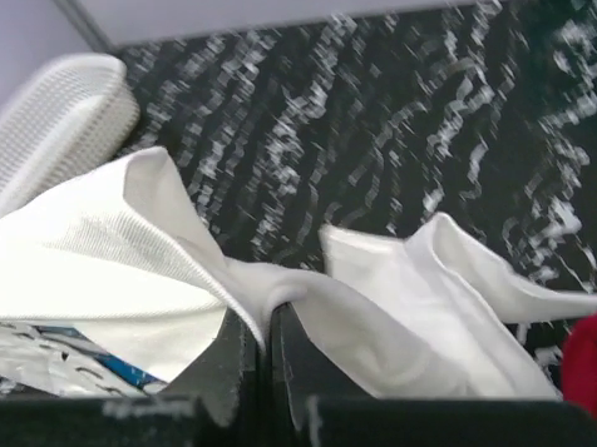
(1) What's the camera's distance to point (521, 109)?
Solution: 0.569 m
(2) If I'm looking through this camera, how far away is point (422, 137)?
Solution: 0.597 m
(3) Is point (124, 415) nearer to the point the photo was taken from than point (506, 138)?
Solution: Yes
(4) If I drew a straight line from point (124, 415) to point (469, 99), how long would it be?
Solution: 0.632 m
(5) Taking depth into account, what's the distance between point (311, 367) and point (506, 138)?
Solution: 0.528 m
